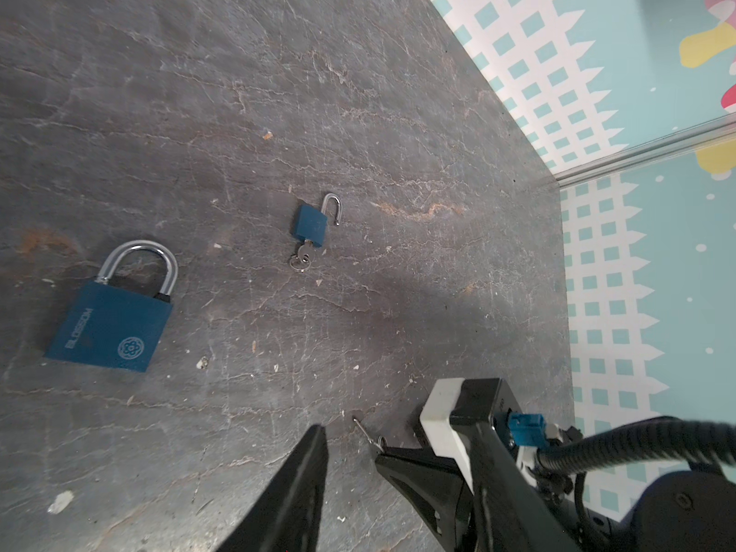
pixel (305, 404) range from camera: 24 centimetres
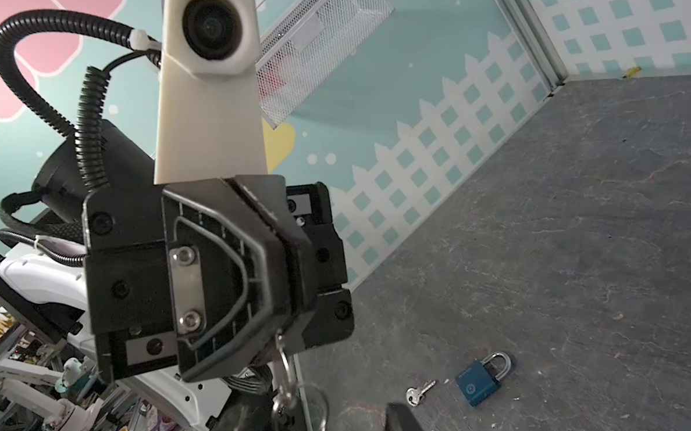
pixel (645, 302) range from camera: 40 centimetres
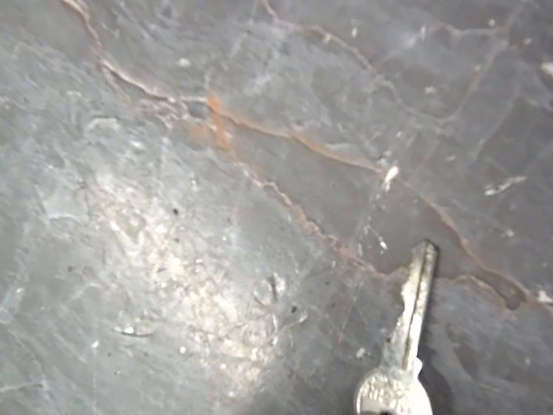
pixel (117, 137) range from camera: 10 centimetres
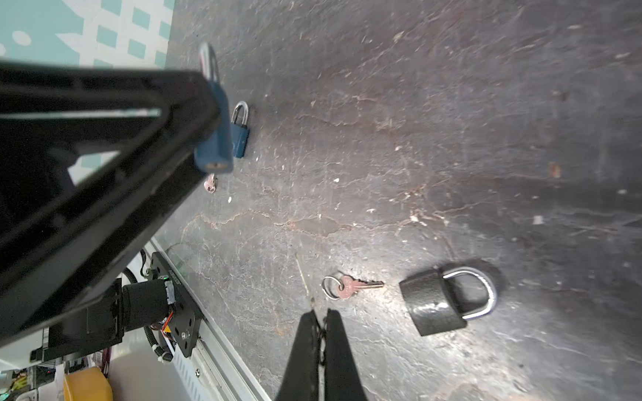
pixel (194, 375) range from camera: 36 centimetres
